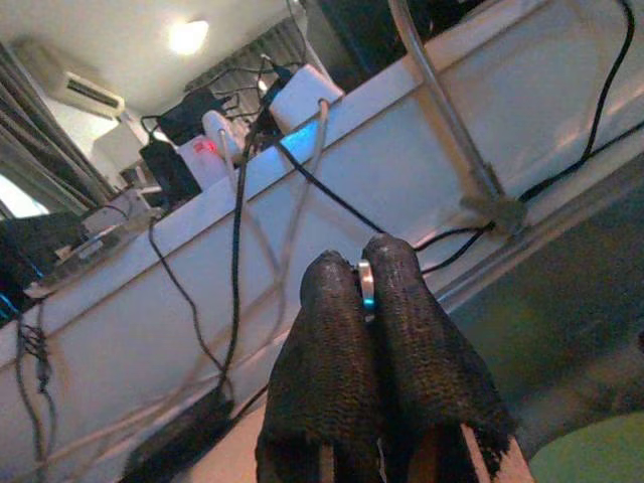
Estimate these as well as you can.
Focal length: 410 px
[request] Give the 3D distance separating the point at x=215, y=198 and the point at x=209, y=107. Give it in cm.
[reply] 11.4
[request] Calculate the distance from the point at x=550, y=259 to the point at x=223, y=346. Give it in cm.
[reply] 38.2
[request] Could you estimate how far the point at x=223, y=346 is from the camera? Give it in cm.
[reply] 48.0
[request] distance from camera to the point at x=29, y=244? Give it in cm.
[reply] 49.6
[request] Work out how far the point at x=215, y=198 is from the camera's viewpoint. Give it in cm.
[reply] 44.3
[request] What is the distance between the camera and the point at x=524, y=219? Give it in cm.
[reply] 47.6
